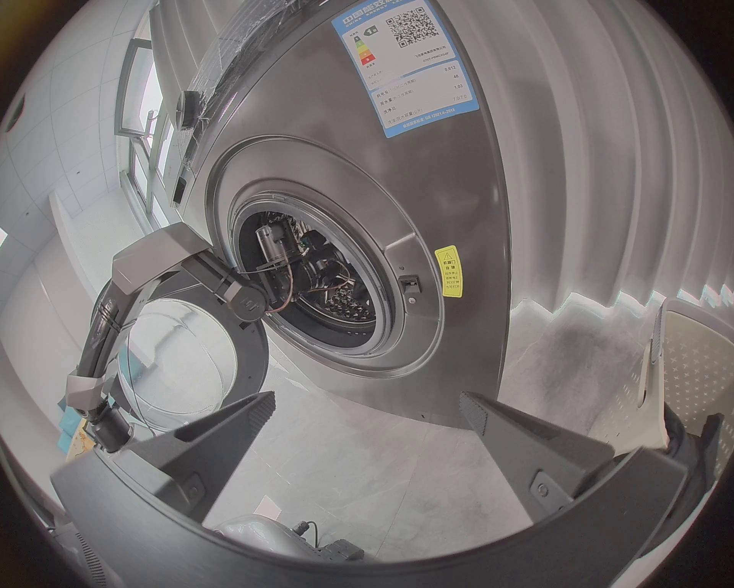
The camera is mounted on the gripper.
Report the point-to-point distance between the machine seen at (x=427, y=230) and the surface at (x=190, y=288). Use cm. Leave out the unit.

45.2

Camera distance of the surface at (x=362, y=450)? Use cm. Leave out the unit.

47.0

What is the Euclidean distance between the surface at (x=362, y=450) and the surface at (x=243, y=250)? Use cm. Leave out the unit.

58.6

